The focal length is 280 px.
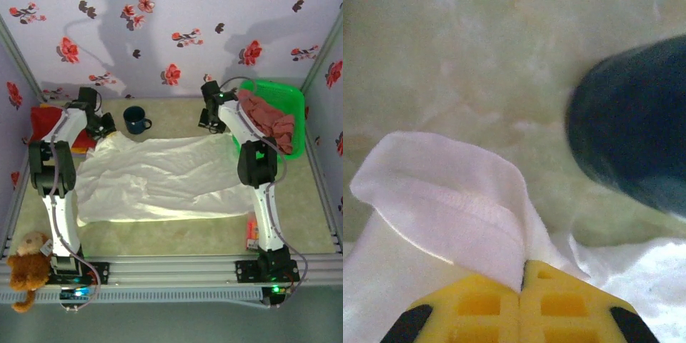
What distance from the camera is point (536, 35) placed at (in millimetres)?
150

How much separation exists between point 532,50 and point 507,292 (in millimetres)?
125

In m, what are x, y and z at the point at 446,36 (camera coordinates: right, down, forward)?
(-0.032, -0.063, 0.132)

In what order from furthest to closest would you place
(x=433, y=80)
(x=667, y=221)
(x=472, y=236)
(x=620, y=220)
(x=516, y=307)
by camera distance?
(x=667, y=221)
(x=620, y=220)
(x=433, y=80)
(x=472, y=236)
(x=516, y=307)

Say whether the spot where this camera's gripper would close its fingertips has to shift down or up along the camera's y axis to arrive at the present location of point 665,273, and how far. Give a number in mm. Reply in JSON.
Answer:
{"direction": "down", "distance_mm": 58}

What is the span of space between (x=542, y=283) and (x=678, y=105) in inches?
3.05

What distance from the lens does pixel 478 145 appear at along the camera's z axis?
0.148 m

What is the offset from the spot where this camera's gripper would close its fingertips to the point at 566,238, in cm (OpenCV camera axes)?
(3.3, 1.5, 9.1)

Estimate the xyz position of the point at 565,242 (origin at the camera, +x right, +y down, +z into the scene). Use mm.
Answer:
(34, 47, 186)

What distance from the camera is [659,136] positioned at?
0.105m

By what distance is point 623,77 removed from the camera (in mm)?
128

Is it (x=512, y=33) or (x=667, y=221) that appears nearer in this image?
(x=512, y=33)

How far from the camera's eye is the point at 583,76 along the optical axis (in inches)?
6.54

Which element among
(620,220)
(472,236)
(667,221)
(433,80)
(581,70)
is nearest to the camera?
(472,236)

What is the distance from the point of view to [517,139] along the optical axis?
157mm

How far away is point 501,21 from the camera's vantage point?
141 mm

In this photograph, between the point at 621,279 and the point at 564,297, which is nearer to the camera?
the point at 564,297

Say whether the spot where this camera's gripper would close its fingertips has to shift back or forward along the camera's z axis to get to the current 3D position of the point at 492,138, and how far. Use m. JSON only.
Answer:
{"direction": "forward", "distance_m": 0.056}

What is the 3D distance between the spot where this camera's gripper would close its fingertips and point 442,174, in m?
0.045

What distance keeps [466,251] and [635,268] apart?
0.590ft

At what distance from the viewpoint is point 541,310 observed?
0.216ft

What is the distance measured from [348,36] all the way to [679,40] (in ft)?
0.451

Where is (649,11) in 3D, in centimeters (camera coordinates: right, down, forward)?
(8.6, -10.2, 17.6)

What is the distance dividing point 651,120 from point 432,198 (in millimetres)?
89

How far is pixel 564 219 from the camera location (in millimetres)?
182

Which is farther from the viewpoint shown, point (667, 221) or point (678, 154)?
point (667, 221)

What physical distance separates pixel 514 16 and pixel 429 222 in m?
0.111
